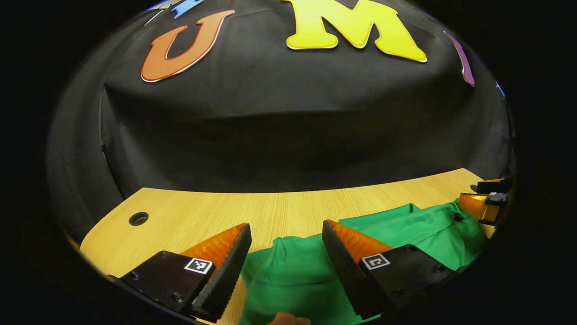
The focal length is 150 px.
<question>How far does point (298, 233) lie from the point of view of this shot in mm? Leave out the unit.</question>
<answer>189</answer>
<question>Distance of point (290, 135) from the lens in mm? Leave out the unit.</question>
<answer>274</answer>
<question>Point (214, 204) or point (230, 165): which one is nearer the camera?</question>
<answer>point (214, 204)</answer>
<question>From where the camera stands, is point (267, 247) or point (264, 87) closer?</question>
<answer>point (267, 247)</answer>
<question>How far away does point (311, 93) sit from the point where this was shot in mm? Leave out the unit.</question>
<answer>234</answer>
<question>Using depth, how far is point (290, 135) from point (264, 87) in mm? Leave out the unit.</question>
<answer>117</answer>
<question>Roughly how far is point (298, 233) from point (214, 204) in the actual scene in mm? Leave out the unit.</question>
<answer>178</answer>
